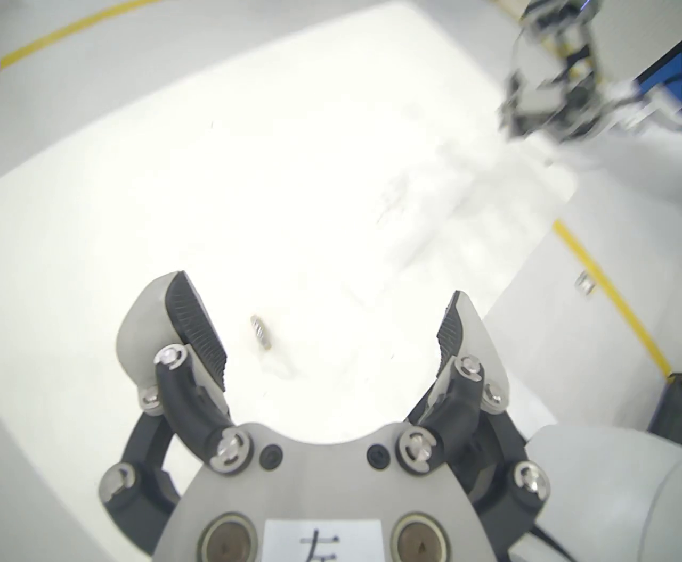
Seen from the camera, the padlock at [261, 332] lies at a depth of 12.7 inches.
The distance between the camera and point [162, 58] comes out to 14.6 inches.
The direct distance between point [254, 414] and the padlock at [261, 332] works out to 3.8 inches.
Of the two, point [116, 139] and point [568, 377], the farther is point [568, 377].
From the lens, point [330, 25] is about 18.4 inches away.
Comparing point [428, 192] and point [254, 414], the smaller distance from the camera belongs to point [254, 414].
The depth at point [538, 306] is 17.9 inches.
